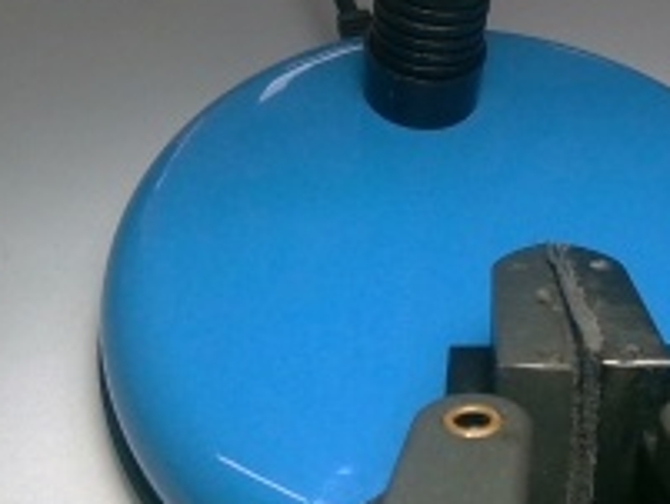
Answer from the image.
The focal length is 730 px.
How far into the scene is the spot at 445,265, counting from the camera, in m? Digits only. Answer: 0.126
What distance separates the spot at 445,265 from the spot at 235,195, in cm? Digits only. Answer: 4.1
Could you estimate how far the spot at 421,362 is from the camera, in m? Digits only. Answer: 0.114
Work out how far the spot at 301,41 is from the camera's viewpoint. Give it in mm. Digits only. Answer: 212
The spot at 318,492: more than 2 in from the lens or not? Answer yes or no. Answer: Yes.
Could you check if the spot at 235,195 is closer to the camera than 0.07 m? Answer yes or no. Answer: No.
